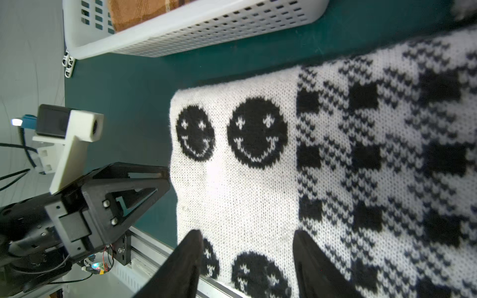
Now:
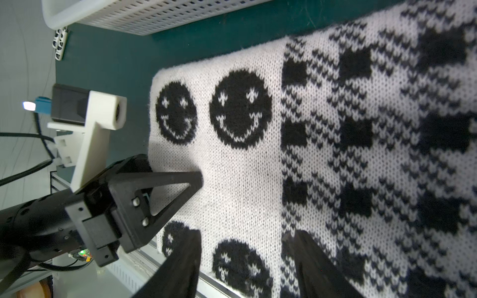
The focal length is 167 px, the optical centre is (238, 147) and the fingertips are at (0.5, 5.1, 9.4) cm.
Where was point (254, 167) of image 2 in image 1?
[271, 185]
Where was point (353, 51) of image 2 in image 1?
[361, 85]
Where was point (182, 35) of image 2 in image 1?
[195, 58]
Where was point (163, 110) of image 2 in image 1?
[183, 131]
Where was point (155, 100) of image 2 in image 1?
[175, 122]
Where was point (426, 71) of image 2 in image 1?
[427, 105]
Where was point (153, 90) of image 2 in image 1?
[172, 112]
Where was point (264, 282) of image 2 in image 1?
[283, 292]
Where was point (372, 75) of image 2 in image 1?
[378, 106]
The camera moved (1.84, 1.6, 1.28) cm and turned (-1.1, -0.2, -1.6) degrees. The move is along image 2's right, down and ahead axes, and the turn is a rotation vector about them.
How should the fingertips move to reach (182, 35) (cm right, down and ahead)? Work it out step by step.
Same point in image 1: (195, 58)
Lens distortion: small, but non-square pixels can throw off triangulation
Estimated depth ≈ 24.2 cm
Right of the camera ≈ -8.1 cm
Down from the camera ≈ -15.1 cm
From the fingertips = (right, down, depth) - fingertips = (-8.1, -15.1, 24.2) - (0.5, 5.1, 9.4) = (-8.6, -20.2, 14.8) cm
Would closing now pinch that exact spot? no
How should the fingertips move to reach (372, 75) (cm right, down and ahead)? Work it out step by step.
Same point in image 1: (378, 106)
Lens distortion: small
With the camera's turn undone = (378, 106) rotated by (1.1, 0.2, 1.6) degrees = (381, 106)
Shift in y = 106 - 75 = 31 px
Pixels from centre = 106 - 147 = -41 px
Depth = (focal length * move down - pixels from centre * move ahead) / shift = (167 * 1.6 - (-41) * 1.28) / 31 = (267.2 - (-52.48)) / 31 = 319.68 / 31 = 10.3 cm
Right of the camera ≈ 8.2 cm
Down from the camera ≈ -4.2 cm
From the fingertips = (right, down, depth) - fingertips = (8.2, -4.2, 10.3) - (0.5, 5.1, 9.4) = (7.7, -9.3, 0.9) cm
Would closing now pinch that exact spot? no
